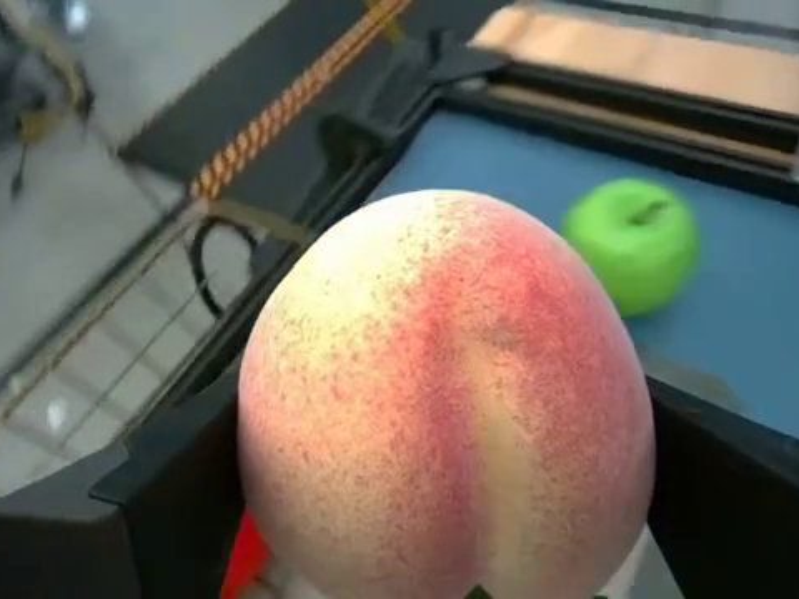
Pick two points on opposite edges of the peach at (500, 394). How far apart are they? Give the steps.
Actual size: about 6.4 cm
Endpoints: (238, 394), (648, 394)
Apparent size = 648 - 238 = 410 px
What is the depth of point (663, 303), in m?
0.335
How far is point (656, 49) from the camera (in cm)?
47.4
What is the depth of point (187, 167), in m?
1.727
